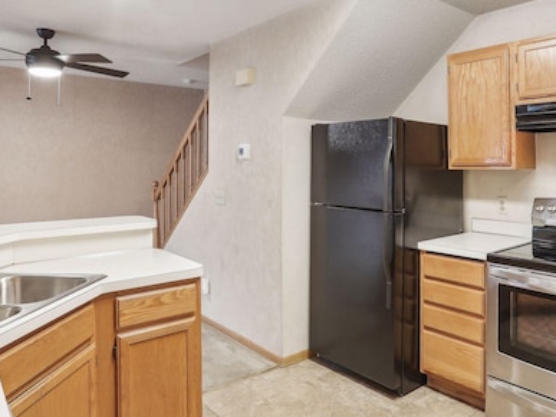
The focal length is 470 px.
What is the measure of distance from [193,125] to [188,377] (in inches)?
116

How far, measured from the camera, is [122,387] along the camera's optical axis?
2072mm

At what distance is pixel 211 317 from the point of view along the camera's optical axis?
13.9ft

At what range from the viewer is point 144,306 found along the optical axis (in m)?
2.11

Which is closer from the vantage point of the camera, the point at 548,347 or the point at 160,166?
the point at 548,347

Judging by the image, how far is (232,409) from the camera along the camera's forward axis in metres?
2.83

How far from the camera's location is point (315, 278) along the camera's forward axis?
3.42m

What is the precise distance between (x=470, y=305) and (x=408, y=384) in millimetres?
666

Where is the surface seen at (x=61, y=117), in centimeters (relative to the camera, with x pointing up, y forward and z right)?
(109, 577, -254)

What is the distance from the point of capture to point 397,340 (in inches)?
111

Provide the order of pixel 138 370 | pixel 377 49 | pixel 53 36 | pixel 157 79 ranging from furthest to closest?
pixel 157 79
pixel 53 36
pixel 377 49
pixel 138 370

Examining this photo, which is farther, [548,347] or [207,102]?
[207,102]

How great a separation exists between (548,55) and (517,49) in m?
0.18

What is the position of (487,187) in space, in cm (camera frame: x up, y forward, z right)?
(15, 313, 147)

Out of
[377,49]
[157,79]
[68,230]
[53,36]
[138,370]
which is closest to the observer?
[138,370]

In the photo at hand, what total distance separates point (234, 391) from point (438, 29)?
9.00 ft

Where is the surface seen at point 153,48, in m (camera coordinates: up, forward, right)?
(1.47, 4.33, -1.13)

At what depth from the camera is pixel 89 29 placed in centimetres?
383

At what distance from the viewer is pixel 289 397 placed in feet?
9.60

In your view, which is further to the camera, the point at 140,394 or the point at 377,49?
the point at 377,49

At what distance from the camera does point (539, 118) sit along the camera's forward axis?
8.08ft

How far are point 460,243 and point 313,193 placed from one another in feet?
3.59

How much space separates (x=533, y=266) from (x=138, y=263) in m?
1.95
